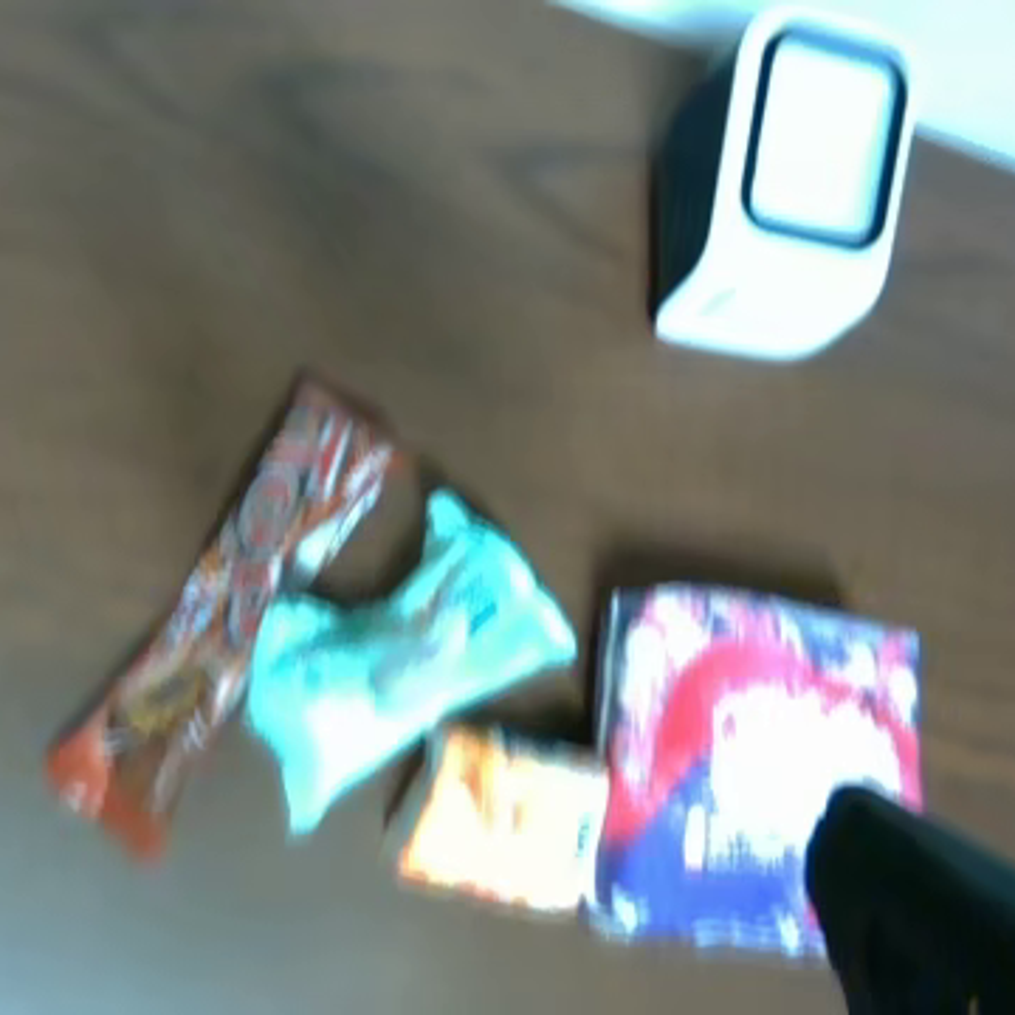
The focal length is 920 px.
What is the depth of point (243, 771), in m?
0.333
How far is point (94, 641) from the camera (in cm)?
32.8
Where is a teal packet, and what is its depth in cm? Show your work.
Position in the image: (365, 672)
Edges: (261, 734), (525, 562)
Size in pixels = sqrt((525 - 261)^2 + (734 - 562)^2) = 315 px
Physical size ≈ 11.6 cm
Distance from the camera = focal length * physical size / size in pixels = 920 * 11.6 / 315 = 33.9 cm
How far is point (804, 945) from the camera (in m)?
0.322
